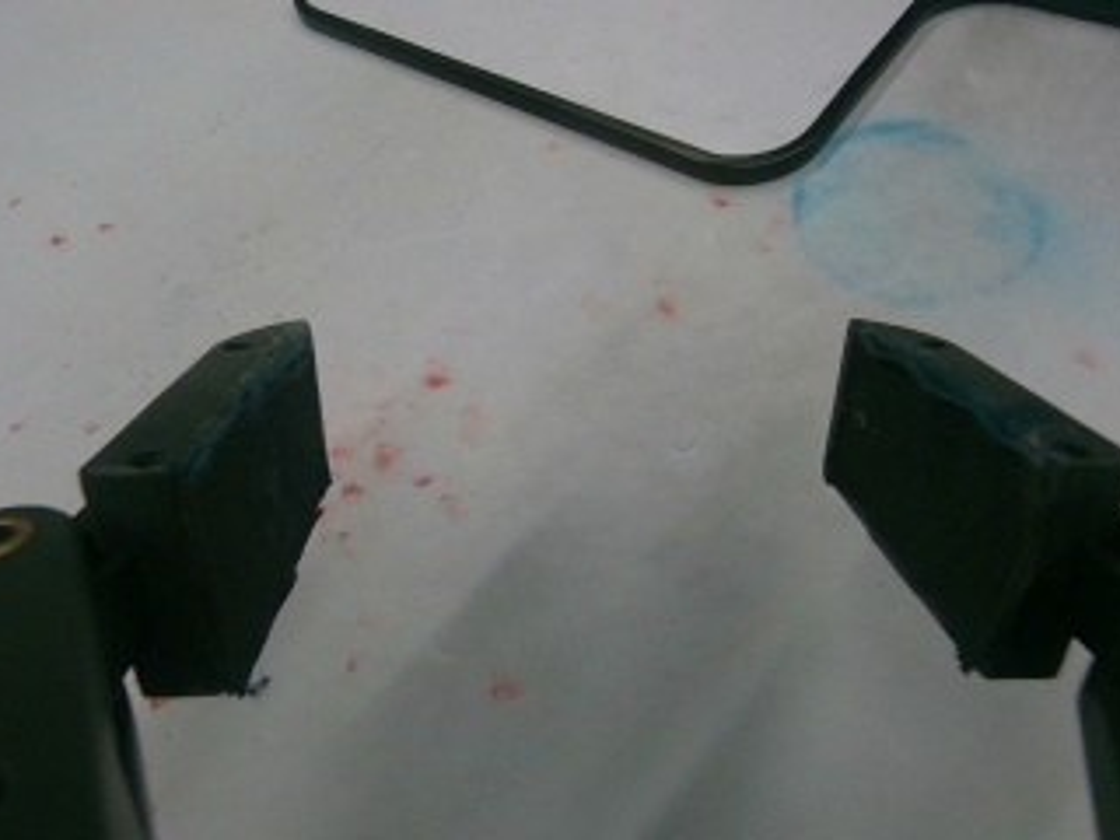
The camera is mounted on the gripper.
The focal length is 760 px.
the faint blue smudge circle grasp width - 4 centimeters
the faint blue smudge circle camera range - 15 centimeters
